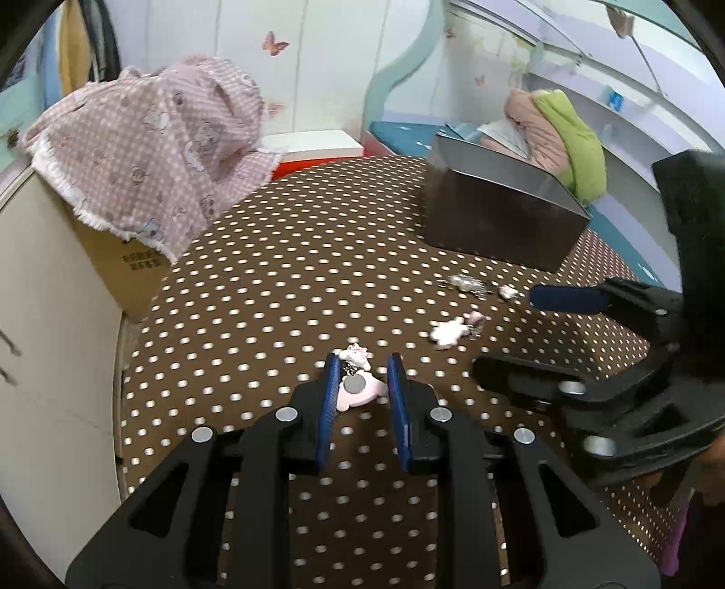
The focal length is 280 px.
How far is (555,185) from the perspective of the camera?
22.7 cm

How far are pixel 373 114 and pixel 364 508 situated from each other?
1.59 meters

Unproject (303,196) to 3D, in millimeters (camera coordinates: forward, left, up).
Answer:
(245, 55, 89)

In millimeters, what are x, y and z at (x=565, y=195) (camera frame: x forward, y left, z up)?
(213, -204, 97)

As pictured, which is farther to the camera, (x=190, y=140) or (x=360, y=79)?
(x=360, y=79)

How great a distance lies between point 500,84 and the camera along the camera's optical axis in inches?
50.99

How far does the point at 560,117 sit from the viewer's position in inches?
35.15

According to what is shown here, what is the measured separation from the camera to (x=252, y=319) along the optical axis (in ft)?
0.51

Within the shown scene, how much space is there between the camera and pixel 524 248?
0.21 metres

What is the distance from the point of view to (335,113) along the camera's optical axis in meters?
1.24

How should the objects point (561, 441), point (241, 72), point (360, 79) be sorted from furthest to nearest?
point (360, 79), point (241, 72), point (561, 441)

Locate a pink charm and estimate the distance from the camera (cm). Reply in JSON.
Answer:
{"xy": [360, 385], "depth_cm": 12.2}

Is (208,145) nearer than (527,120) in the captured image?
Yes

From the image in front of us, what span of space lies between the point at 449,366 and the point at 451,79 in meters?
1.75

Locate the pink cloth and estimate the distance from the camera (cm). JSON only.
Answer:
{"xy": [149, 150], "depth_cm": 44.2}

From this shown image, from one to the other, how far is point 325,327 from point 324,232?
87 millimetres

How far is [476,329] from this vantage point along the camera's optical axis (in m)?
0.17

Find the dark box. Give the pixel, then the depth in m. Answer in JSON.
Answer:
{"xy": [503, 218], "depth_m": 0.190}

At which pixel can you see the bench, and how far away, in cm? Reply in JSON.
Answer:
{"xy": [281, 272], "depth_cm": 18.1}

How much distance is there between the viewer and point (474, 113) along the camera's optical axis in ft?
4.73

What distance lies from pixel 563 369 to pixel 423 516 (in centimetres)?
8.9
